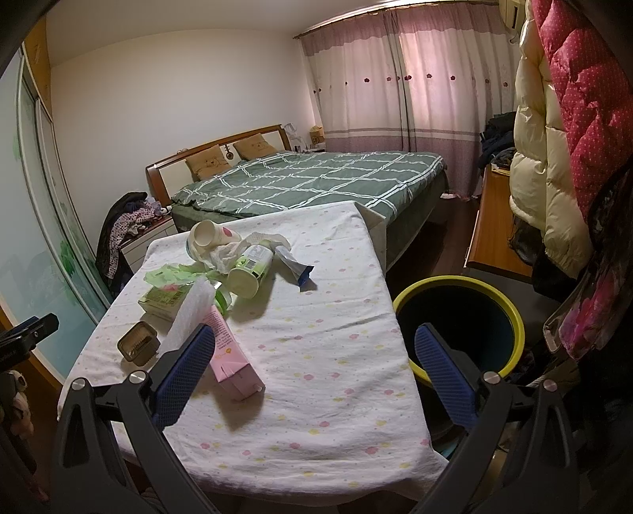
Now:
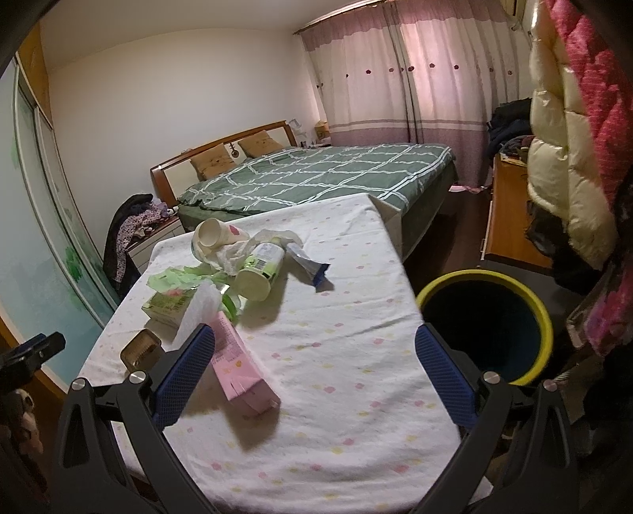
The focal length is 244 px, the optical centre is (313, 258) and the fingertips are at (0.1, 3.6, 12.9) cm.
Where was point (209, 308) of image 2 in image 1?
[204, 302]
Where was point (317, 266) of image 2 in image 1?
[302, 268]
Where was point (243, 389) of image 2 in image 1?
[232, 372]
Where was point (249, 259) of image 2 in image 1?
[240, 259]
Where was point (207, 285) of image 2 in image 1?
[202, 281]
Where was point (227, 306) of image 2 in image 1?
[219, 301]
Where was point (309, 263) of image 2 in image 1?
[295, 265]
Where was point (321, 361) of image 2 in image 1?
[302, 352]
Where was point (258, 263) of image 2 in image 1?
[248, 263]
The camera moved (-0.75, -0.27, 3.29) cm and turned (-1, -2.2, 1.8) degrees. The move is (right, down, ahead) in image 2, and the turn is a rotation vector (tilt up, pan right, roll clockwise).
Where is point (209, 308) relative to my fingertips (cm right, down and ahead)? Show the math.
In image 1: (204, 302)
Lens distortion: small
Without the rotation = (204, 302) rotated by (1, 2.2, -1.8) degrees = (217, 300)
Parallax in x = 217 - 209 = 8 px, too small to triangulate
Estimated depth ≈ 24.1 cm
Right of the camera ≈ -11.2 cm
Down from the camera ≈ 5.4 cm
From the fingertips = (right, down, depth) - fingertips = (-11.2, 5.4, 24.1) - (0.1, 3.6, 12.9) = (-11.3, 1.8, 11.2) cm
Is that point where the fingertips would close? no
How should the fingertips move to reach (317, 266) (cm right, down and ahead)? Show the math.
In image 1: (302, 268)
Lens distortion: small
Without the rotation = (302, 268) rotated by (1, 2.2, -1.8) degrees = (312, 264)
Parallax in x = 312 - 317 = -5 px, too small to triangulate
Estimated depth ≈ 35.4 cm
Right of the camera = (x - centre x) * depth / focal length = (317 - 313) * 35.4 / 244 = 0.6 cm
Down from the camera = (y - centre y) * depth / focal length = (266 - 258) * 35.4 / 244 = 1.2 cm
From the fingertips = (right, down, depth) - fingertips = (0.6, 1.2, 35.4) - (0.1, 3.6, 12.9) = (0.5, -2.4, 22.5) cm
Is that point where the fingertips would close? no
